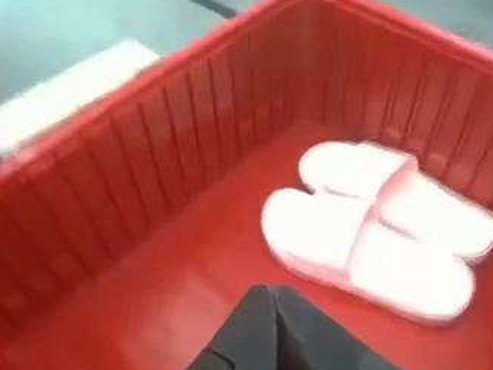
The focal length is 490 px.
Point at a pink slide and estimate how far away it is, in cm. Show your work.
Pixel: (328, 239)
Endpoints: (263, 211), (472, 291)
Apparent size = √((472 - 263)² + (291 - 211)²) = 224 px
Actual size ≈ 25.5 cm
Depth = focal length · actual size / apparent size = 490 · 25.5 / 224 = 55.8 cm
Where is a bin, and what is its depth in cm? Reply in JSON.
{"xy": [47, 294], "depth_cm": 54.4}
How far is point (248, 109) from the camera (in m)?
0.635
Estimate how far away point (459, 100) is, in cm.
53.0
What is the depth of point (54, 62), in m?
2.451
